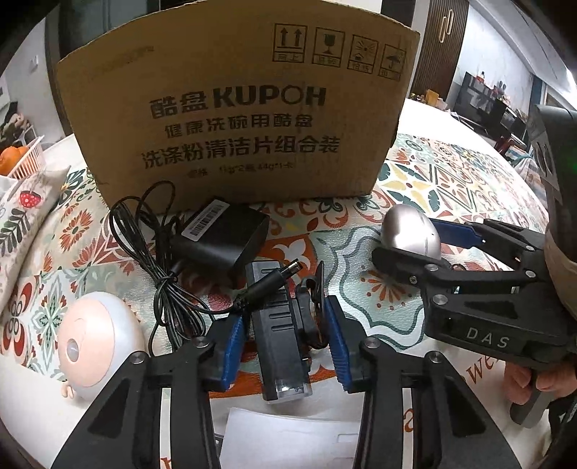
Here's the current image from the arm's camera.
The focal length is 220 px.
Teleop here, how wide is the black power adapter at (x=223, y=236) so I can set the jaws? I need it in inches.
~1.7 inches
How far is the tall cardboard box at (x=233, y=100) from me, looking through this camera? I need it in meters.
~0.100 meters
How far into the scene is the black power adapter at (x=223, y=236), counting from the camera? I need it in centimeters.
~11.9 centimeters
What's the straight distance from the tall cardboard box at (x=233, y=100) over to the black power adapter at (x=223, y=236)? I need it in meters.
~0.077 meters
